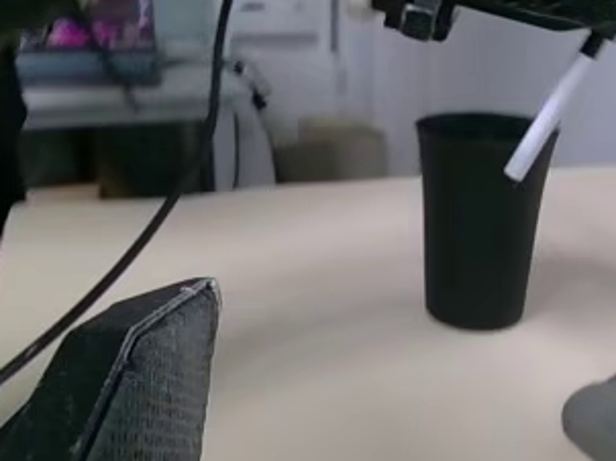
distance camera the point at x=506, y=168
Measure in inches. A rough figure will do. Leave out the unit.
16

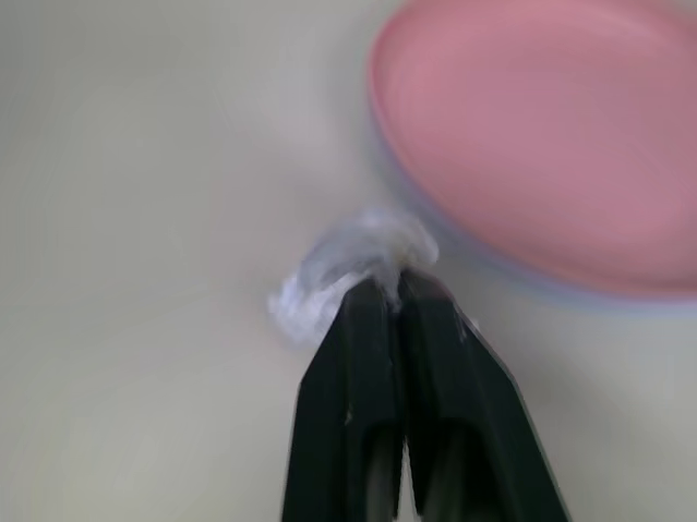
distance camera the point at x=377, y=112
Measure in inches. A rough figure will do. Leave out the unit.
8

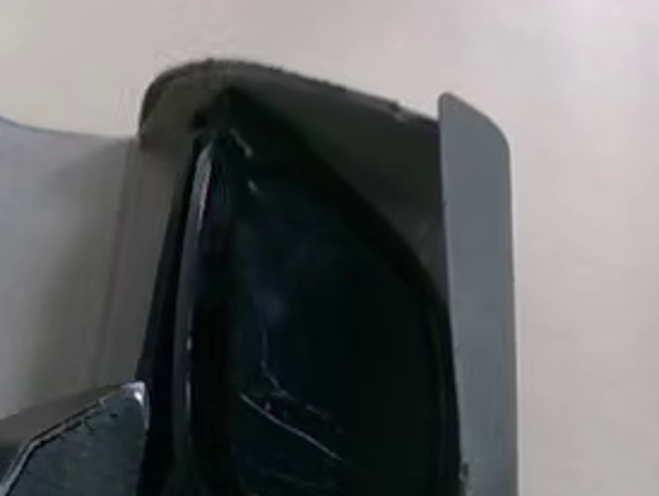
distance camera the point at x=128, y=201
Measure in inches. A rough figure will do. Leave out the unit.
5

